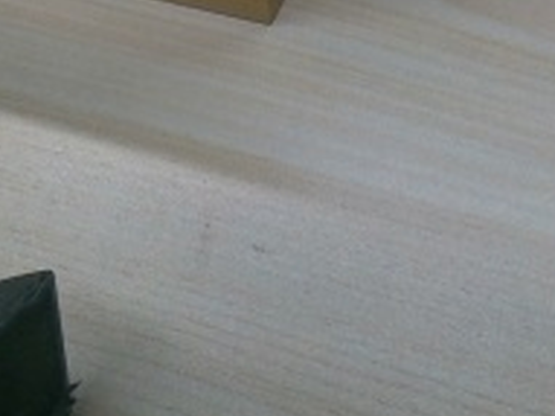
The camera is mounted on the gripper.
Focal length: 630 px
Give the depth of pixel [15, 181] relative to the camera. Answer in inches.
About 5.9 in

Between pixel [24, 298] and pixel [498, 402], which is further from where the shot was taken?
Pixel [498, 402]

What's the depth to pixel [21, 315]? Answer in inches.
About 3.1 in

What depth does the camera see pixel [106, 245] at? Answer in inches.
About 5.4 in

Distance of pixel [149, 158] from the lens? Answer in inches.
About 5.9 in

